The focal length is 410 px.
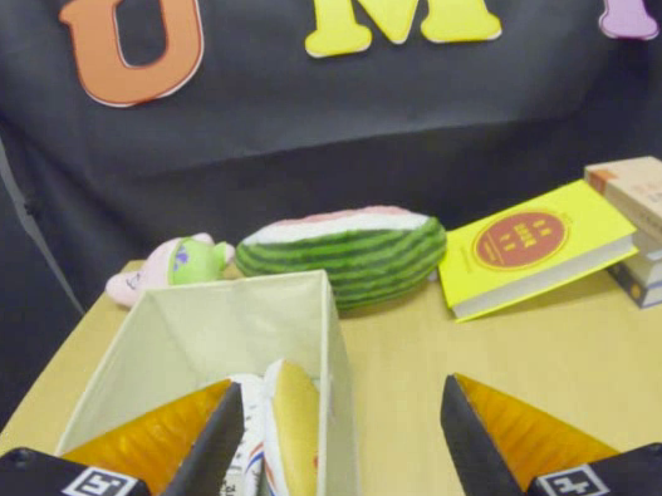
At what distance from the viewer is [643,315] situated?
0.425 metres

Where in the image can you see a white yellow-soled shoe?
(283, 453)

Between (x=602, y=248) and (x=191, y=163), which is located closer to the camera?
(x=602, y=248)

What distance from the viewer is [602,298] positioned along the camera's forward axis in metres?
0.482

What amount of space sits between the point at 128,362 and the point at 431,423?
0.307 meters

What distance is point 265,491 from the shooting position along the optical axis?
302 mm

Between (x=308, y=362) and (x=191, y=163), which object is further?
(x=191, y=163)

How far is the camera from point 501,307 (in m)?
0.487

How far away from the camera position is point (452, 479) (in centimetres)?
30.9

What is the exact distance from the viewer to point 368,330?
0.529 meters

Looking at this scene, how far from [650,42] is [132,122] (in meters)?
1.101

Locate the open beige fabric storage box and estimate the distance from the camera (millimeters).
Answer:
(201, 335), 410 millimeters

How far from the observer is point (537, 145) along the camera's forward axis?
680mm

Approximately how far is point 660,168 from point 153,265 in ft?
2.864

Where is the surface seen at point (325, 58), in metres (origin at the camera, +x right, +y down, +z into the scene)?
(-0.010, -0.377, 0.631)

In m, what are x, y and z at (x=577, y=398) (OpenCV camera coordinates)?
(0.268, 0.195, 0.354)

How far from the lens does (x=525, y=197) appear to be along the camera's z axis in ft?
2.418

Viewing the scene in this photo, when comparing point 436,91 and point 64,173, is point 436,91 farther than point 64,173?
No

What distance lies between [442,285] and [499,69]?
1.505ft
